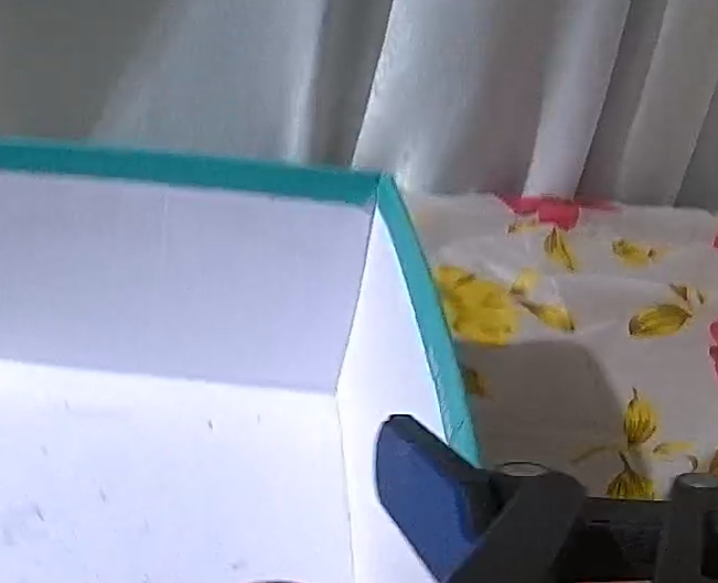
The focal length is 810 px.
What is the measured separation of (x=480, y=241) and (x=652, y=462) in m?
0.18

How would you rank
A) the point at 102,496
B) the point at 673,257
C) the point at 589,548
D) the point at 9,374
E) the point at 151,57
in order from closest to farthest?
the point at 589,548
the point at 102,496
the point at 9,374
the point at 151,57
the point at 673,257

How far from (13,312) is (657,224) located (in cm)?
41.2

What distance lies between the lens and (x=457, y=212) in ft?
1.67

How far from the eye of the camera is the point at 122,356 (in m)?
0.34

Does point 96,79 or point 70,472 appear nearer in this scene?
point 70,472

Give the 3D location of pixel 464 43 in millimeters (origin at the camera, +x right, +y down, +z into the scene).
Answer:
(66, -143, 468)

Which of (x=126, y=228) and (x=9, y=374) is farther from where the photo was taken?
(x=9, y=374)

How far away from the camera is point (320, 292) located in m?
0.33

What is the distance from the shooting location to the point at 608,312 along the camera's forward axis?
45.0 centimetres

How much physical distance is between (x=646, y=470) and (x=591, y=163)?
0.25 m

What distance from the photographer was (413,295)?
26.1cm

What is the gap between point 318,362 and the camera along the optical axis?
352 millimetres

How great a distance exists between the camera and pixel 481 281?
1.486 ft

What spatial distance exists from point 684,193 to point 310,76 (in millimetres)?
302

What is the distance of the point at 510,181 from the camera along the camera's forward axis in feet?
1.77

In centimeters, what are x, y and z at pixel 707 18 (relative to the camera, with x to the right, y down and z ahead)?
(23.6, -17.0, 48.5)
